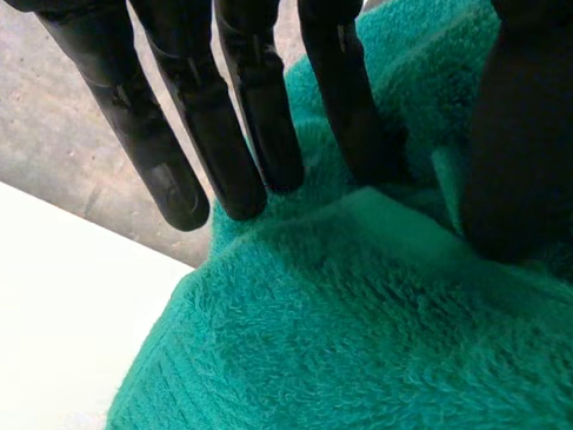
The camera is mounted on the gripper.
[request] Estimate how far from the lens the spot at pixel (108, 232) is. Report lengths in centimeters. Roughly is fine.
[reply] 50 centimeters
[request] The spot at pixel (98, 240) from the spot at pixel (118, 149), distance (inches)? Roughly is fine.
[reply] 4 inches
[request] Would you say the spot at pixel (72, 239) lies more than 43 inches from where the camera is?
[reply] no
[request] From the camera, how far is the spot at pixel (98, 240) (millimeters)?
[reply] 477 millimeters
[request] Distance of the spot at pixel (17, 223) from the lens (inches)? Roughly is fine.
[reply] 17 inches
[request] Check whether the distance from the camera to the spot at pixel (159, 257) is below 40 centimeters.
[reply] no
